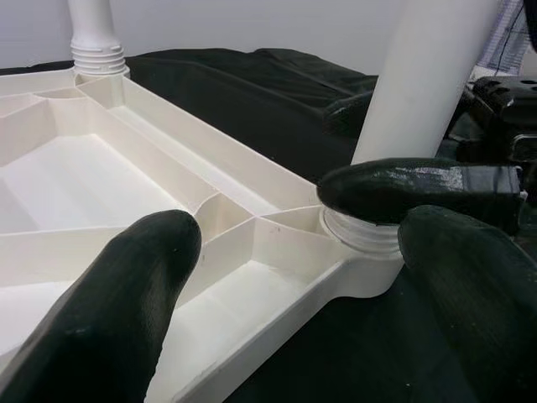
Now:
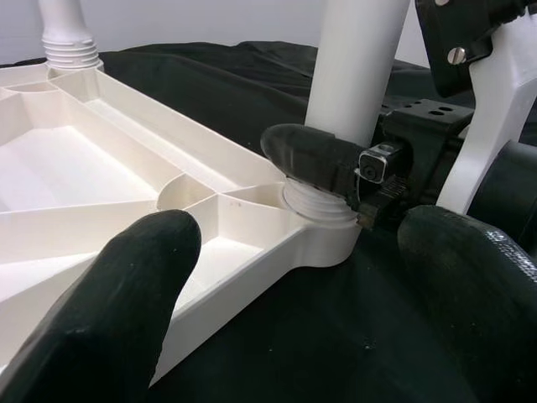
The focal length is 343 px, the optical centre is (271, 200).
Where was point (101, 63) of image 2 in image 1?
[127, 69]
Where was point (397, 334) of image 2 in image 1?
[438, 371]
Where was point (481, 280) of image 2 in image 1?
on the gripper
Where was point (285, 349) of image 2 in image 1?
[326, 385]
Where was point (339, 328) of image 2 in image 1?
[378, 363]
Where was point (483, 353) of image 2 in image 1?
on the gripper
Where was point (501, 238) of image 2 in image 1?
on the gripper
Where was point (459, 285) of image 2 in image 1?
on the gripper
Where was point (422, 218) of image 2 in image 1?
on the gripper
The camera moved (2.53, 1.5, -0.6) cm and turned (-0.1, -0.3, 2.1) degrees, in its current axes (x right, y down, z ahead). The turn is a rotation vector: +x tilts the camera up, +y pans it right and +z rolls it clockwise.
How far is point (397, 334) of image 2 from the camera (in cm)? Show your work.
In image 1: (438, 371)
Lens distortion: small
Without the rotation = (438, 371) rotated by (0.1, 0.3, -2.1) degrees = (446, 364)
Disparity in x = 446 − 397 = 49 px
Pixels from centre = 446 − 271 = 175 px
Depth = (focal length × move right − pixels from centre × move ahead) / disparity = (343 × 2.53 − 175 × (-0.6)) / 49 = (867.79 − (-105)) / 49 = 972.79 / 49 = 19.9 cm
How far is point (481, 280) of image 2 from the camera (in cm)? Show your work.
In image 1: it moves with the camera, so can't triangulate
Depth by eye ≈ 6.8 cm
